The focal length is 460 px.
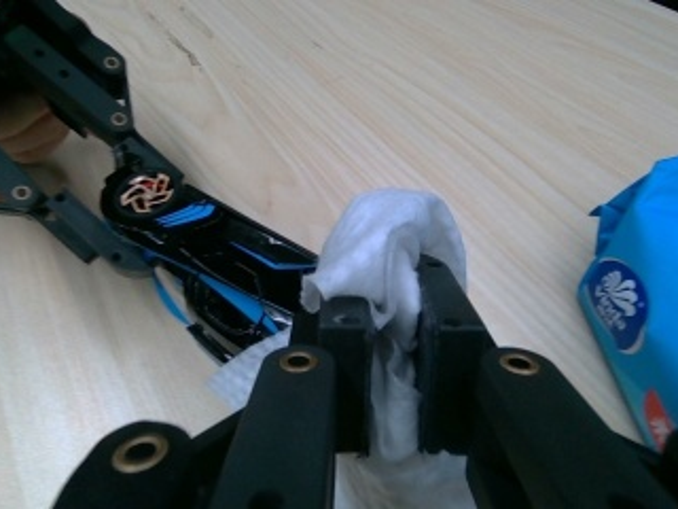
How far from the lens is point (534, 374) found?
0.066 m

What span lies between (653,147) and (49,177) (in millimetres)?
333

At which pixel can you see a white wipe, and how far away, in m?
[395, 259], 0.092 m

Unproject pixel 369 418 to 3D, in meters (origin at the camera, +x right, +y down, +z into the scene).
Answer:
(0.006, 0.030, 0.085)

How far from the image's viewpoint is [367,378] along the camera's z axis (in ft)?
0.247

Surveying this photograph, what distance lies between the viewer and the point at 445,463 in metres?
0.084

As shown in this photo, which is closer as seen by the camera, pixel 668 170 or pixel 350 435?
pixel 350 435

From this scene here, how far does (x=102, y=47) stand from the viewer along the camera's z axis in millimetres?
171

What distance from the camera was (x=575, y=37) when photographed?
1.095 ft

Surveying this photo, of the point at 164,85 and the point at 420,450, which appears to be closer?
the point at 420,450

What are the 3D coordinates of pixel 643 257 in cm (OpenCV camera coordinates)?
(10.1, 0.1, 15.3)

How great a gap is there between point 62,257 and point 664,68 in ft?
1.249

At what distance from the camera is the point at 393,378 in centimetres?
8.5

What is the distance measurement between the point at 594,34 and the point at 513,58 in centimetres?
7.5

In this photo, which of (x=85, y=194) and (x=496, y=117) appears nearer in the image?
(x=85, y=194)

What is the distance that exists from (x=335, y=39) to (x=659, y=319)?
0.908ft

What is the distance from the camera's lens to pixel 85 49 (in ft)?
0.550

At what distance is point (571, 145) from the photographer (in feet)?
0.851
